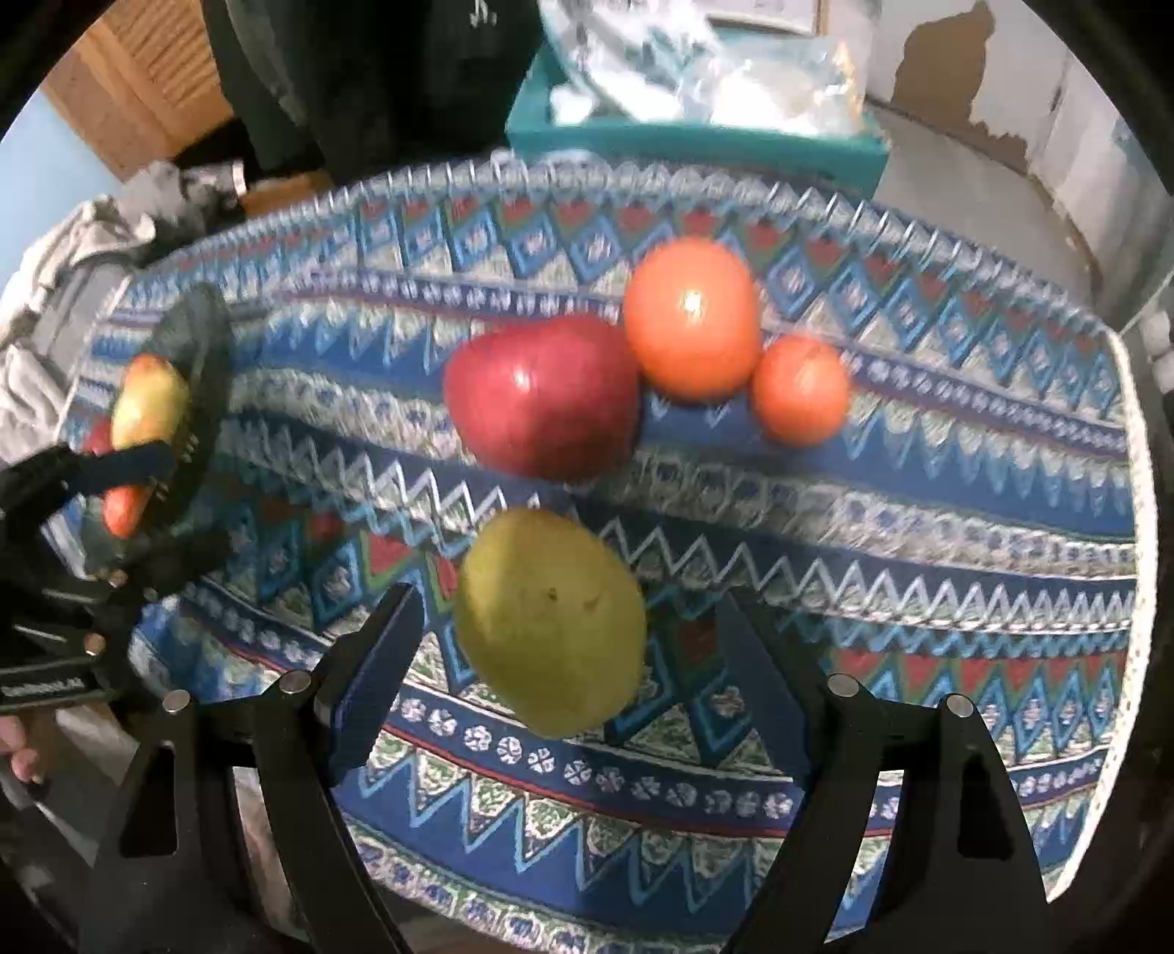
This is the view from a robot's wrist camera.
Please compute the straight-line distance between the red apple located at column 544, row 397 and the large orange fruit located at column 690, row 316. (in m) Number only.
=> 0.062
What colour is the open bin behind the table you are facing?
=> The bin is teal.
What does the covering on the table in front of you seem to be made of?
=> It seems to be made of woven or printed fabric.
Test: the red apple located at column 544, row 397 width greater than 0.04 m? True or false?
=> true
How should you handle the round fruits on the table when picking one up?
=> Grip the fruit gently around its sides, firmly enough that it doesn't roll away but without squeezing hard enough to bruise it.
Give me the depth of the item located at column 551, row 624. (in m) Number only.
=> 0.118
